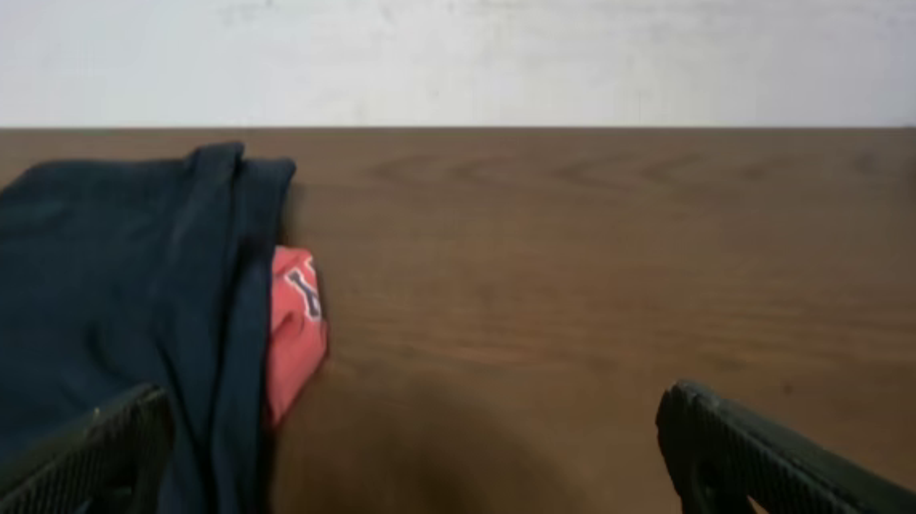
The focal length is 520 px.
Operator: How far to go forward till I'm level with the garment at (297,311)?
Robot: 21.8 cm from the fingertips.
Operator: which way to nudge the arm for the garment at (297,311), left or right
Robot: Confirmed: left.
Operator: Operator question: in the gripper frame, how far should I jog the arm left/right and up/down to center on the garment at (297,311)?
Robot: It's 8.1 cm left and 13.3 cm down.
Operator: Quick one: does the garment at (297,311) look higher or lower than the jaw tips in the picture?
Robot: The garment at (297,311) is higher in the picture.
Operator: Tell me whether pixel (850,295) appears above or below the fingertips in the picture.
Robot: Pixel (850,295) appears above the fingertips in the picture.
